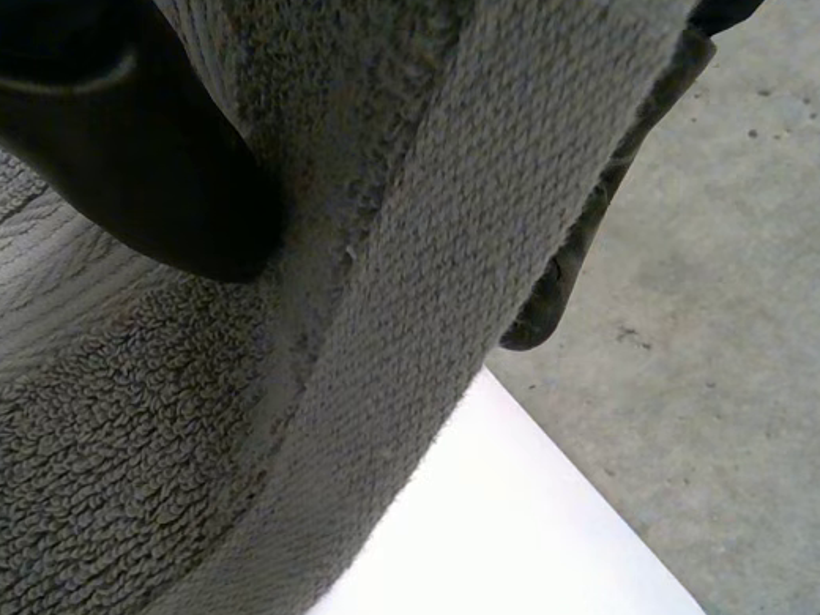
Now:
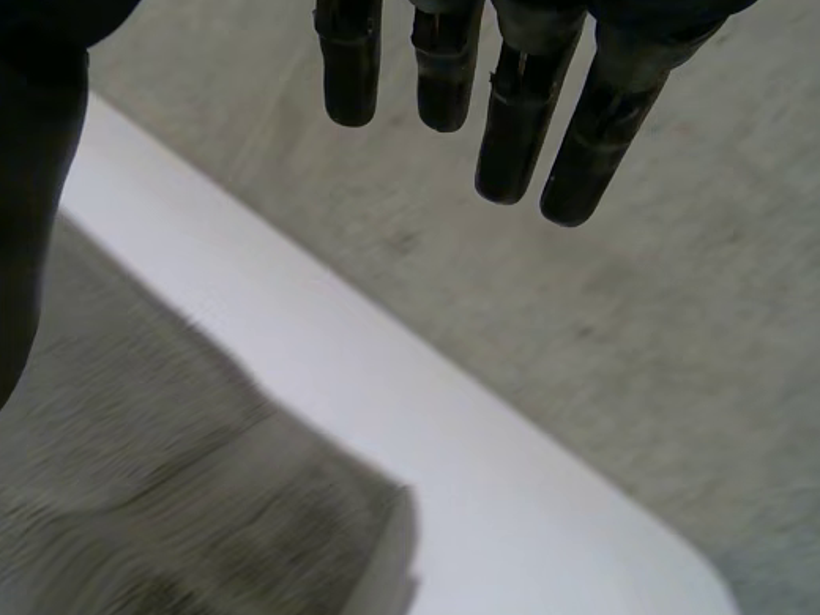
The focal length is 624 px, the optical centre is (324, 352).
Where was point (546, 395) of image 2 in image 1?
[566, 397]
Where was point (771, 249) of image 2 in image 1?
out of view
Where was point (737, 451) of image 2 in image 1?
[787, 510]
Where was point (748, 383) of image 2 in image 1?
out of view
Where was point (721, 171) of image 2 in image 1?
out of view
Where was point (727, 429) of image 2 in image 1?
[781, 481]
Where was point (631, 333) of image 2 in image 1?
[684, 342]
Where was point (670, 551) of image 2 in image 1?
[676, 610]
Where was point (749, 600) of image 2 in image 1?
out of view
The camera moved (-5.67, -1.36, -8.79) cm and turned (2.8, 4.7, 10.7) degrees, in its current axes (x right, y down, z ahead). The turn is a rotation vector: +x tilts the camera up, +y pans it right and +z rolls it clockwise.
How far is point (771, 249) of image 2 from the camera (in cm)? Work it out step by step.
In image 1: out of view, so can't triangulate
Estimated depth: about 53.8 cm
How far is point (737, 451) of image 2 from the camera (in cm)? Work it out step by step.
In image 1: (787, 510)
Lens distortion: small
With the camera's turn undone = (787, 510) rotated by (-2.8, -4.7, -10.7) degrees = (739, 452)
Disparity in x = 739 - 737 = 2 px, too small to triangulate
Estimated depth: about 58.1 cm
